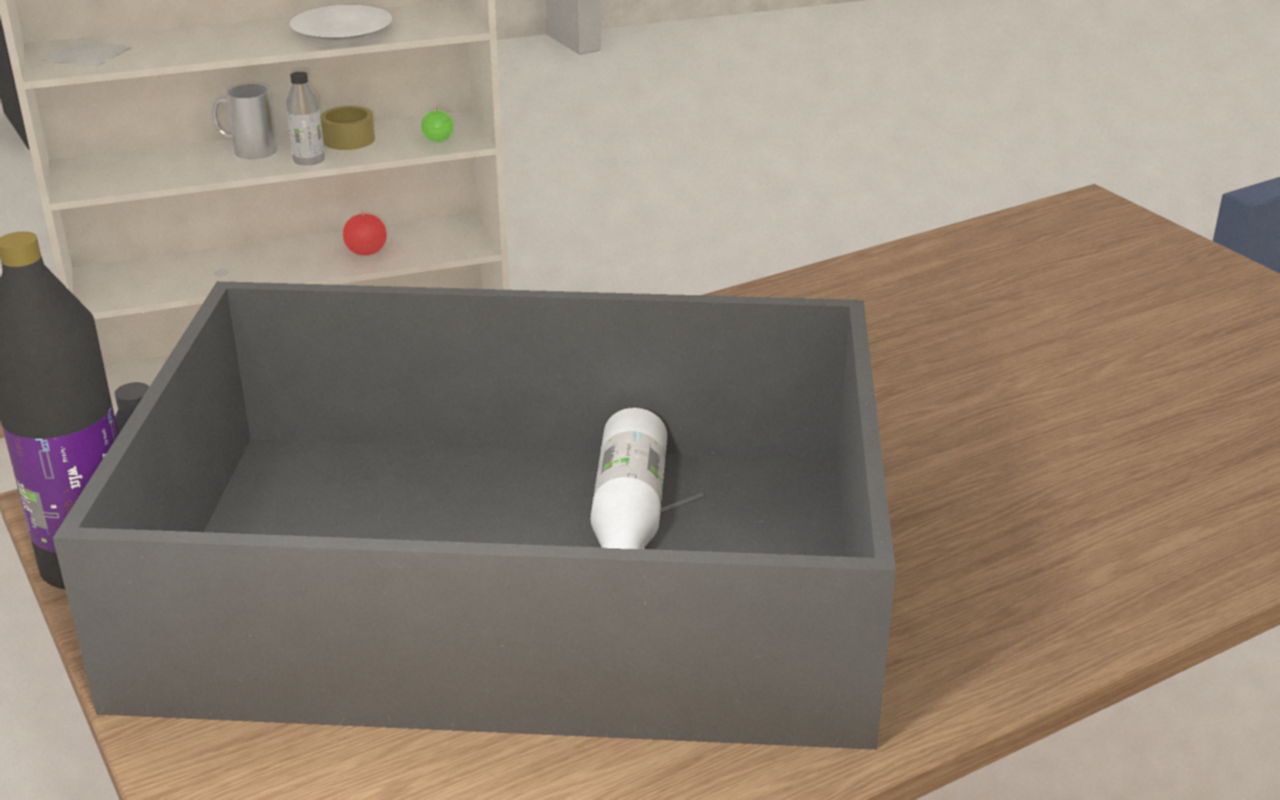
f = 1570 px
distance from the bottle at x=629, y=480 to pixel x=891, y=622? Around 0.26 metres.
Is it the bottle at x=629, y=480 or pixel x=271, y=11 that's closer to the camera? That would be the bottle at x=629, y=480.
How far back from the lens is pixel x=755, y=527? About 1.42 metres from the camera.
